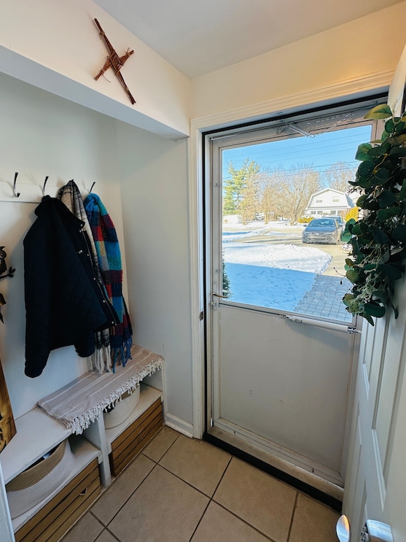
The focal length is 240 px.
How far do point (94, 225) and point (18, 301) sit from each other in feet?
1.89

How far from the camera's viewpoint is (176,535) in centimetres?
129

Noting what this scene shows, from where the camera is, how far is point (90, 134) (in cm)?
148

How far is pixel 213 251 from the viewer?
1.60 metres

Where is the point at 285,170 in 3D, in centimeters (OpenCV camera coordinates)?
(44, -55, 131)

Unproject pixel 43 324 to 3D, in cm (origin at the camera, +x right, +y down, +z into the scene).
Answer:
(-80, 26, 118)

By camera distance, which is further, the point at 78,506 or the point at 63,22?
the point at 78,506

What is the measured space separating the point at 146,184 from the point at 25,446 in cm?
154

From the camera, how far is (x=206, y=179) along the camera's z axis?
4.80ft

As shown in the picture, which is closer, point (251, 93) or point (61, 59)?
point (61, 59)

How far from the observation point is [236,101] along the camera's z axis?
4.03 ft

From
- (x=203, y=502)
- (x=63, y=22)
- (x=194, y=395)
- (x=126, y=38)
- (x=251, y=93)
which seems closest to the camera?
(x=63, y=22)

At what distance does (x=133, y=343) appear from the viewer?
1952 mm

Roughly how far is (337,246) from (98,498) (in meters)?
1.93

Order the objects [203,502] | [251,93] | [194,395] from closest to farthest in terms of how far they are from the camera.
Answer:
[251,93]
[203,502]
[194,395]

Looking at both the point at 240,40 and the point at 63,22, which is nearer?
the point at 63,22

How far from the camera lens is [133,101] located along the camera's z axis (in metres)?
1.01

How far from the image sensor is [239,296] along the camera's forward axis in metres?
1.59

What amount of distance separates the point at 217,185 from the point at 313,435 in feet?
5.32

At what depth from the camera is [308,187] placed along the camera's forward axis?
127 centimetres

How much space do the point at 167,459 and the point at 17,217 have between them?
5.75 ft

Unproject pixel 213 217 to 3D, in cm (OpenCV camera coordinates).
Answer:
(7, -35, 154)

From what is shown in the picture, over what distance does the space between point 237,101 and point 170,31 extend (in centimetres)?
42
